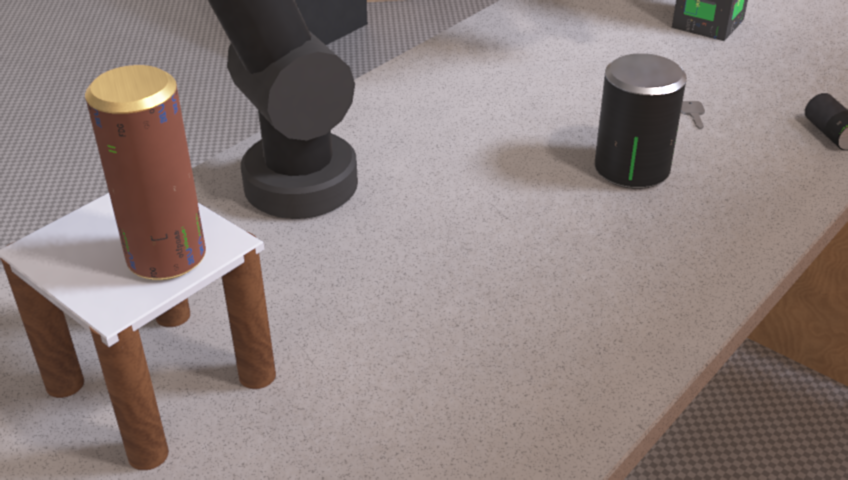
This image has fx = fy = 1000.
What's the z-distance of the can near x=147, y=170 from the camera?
I'd estimate 60.2 cm.
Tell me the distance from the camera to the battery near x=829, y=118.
It's about 101.2 cm away.
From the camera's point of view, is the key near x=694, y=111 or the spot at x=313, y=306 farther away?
The key near x=694, y=111 is farther.
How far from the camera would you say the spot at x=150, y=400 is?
I'd say 66.9 cm.
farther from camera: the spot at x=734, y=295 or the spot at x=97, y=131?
The spot at x=734, y=295 is further.
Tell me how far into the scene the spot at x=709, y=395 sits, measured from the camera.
175.4 cm, roughly.
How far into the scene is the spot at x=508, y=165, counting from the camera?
Somewhere near 99.6 cm.
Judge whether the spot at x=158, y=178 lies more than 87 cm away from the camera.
no
